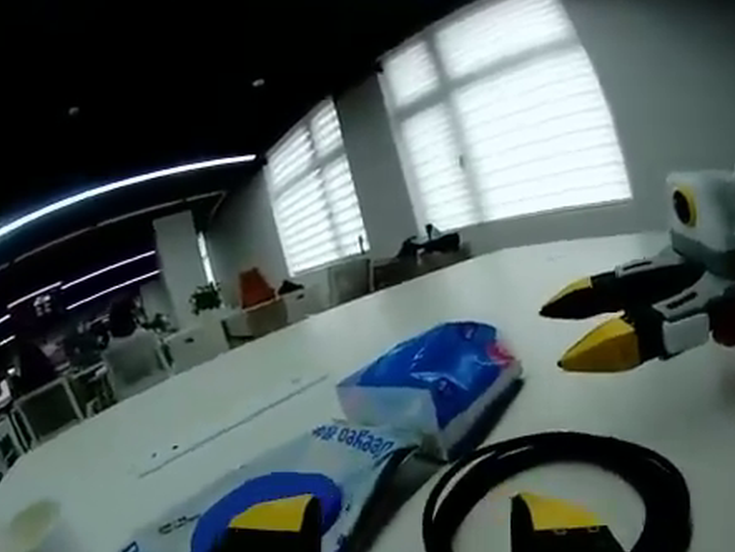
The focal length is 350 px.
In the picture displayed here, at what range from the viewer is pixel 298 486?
200 millimetres

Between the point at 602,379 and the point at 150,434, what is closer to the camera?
the point at 602,379

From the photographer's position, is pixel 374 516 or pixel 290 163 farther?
pixel 290 163

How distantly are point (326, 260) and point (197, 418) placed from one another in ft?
13.547

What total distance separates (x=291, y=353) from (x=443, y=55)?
2.853 meters

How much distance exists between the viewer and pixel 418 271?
268.3cm

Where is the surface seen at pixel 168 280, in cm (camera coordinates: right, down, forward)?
(-323.8, -6.0, 505.1)

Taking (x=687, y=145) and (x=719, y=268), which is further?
(x=687, y=145)

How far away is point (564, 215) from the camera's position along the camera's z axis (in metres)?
2.069

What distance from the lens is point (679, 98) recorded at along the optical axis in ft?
4.022

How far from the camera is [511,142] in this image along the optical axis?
2.286m

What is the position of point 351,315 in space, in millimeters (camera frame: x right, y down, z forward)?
(-44, 107, 966)

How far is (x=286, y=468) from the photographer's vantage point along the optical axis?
0.223 metres

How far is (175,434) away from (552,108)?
255.3 cm

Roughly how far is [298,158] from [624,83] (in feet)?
12.909

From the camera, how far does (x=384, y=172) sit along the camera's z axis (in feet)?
11.129

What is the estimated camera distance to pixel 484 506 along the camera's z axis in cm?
15.4
